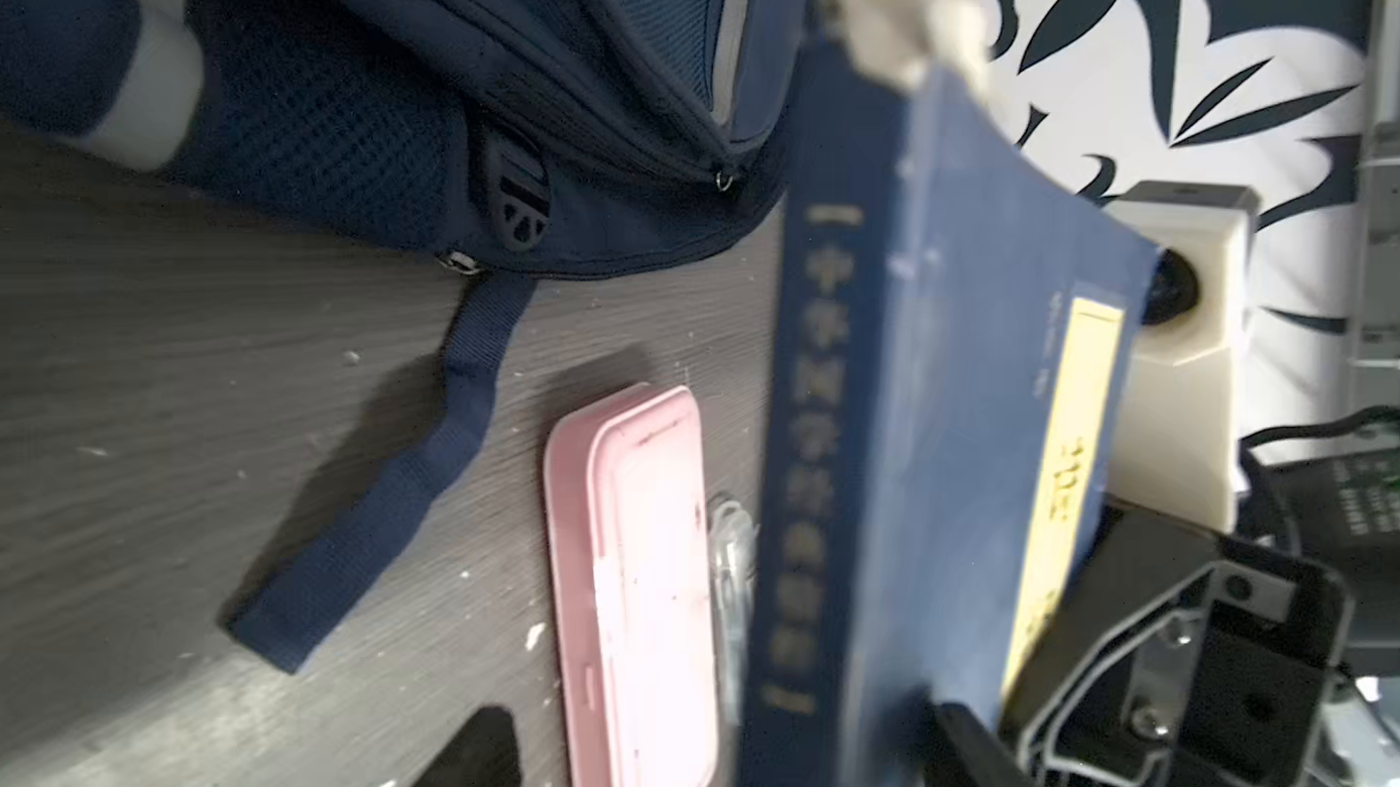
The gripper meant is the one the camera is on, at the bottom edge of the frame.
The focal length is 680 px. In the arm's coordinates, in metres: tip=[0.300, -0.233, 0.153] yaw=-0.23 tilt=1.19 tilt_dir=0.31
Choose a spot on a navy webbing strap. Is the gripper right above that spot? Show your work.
Navy webbing strap: pixel (322, 581)
Where the gripper would land: (164, 616)
Error right in the image: about 0.036 m
Error up in the image: about -0.001 m
Image right, in the arm's axes = (cos(yaw), sin(yaw)) = (cos(-0.23), sin(-0.23)) = (0.974, -0.228)
Image up, in the arm's axes = (-sin(yaw), cos(yaw)) = (0.228, 0.974)
Move = error right * image right + error up * image up = 0.036 * (0.974, -0.228) + (-0.001) * (0.228, 0.974) = (0.035, -0.009) m
New position = tip + move = (0.300, -0.233) + (0.035, -0.009) = (0.335, -0.242) m
Length of the move = sqrt(0.035^2 + (-0.009)^2) = 0.036 m
Lined up (within 0.02 m)? 0.036 >= 0.02, so no
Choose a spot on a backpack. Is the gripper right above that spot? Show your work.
Backpack: pixel (389, 10)
Where the gripper would land: (164, 616)
Error right in the image: about 0.016 m
Error up in the image: about 0.125 m
Image right, in the arm's axes = (cos(yaw), sin(yaw)) = (cos(-0.23), sin(-0.23)) = (0.974, -0.228)
Image up, in the arm's axes = (-sin(yaw), cos(yaw)) = (0.228, 0.974)
Move = error right * image right + error up * image up = 0.016 * (0.974, -0.228) + 0.125 * (0.228, 0.974) = (0.044, 0.118) m
New position = tip + move = (0.300, -0.233) + (0.044, 0.118) = (0.344, -0.115) m
Length of the move = sqrt(0.044^2 + 0.118^2) = 0.126 m
Lined up (within 0.02 m)? 0.126 >= 0.02, so no
